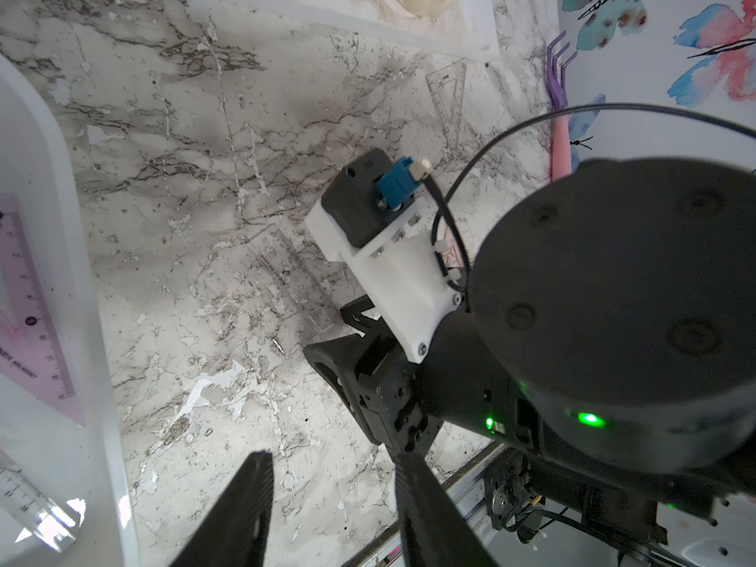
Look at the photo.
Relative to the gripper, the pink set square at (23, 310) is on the left.
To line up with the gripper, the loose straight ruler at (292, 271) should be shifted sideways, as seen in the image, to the right.
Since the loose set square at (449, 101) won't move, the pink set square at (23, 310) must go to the right in the image to meet it.
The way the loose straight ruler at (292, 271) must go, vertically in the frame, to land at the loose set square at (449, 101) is up.
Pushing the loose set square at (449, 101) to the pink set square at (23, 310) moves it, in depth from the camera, closer
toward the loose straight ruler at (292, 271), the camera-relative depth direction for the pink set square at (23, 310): farther
